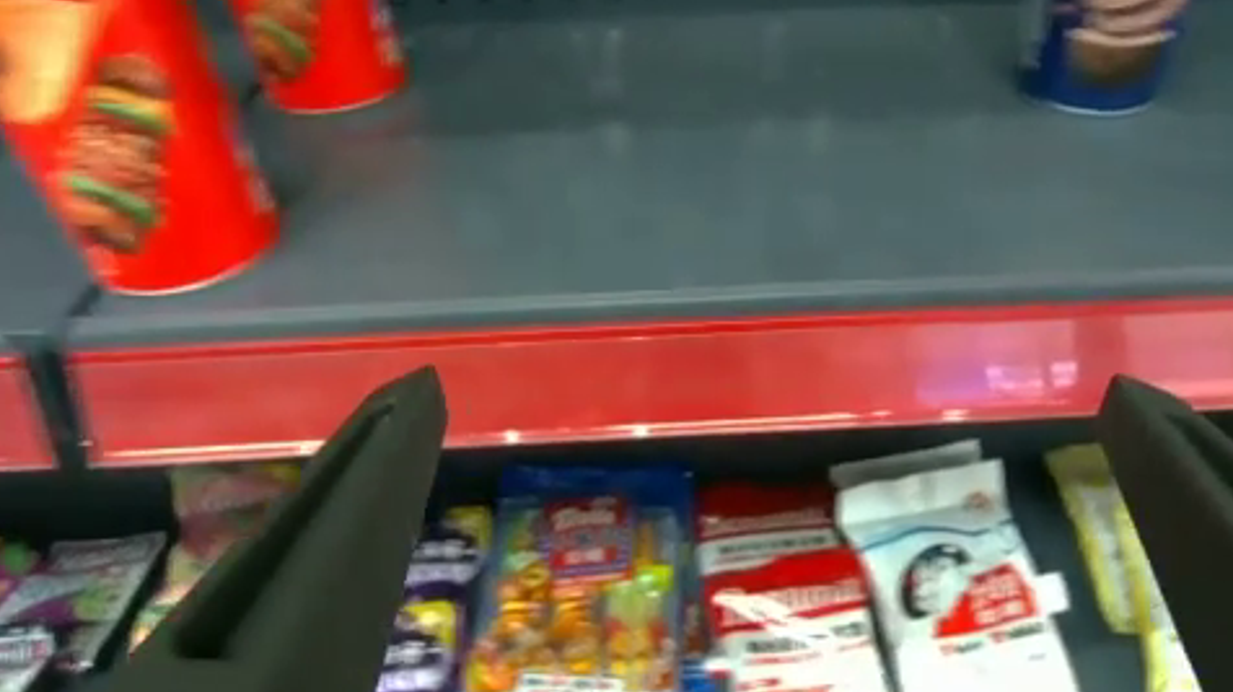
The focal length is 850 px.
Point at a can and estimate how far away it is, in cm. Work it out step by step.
Pixel: (79, 47)
Edge pixels: (14, 148), (197, 30)
Apparent span = sqrt((197 - 14)^2 + (148 - 30)^2) = 218 px
True span ≈ 6.9 cm
Distance = focal length * true span / apparent span = 850 * 6.9 / 218 = 26.9 cm
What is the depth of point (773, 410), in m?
0.295
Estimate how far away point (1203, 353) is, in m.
0.297
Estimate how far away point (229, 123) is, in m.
0.300
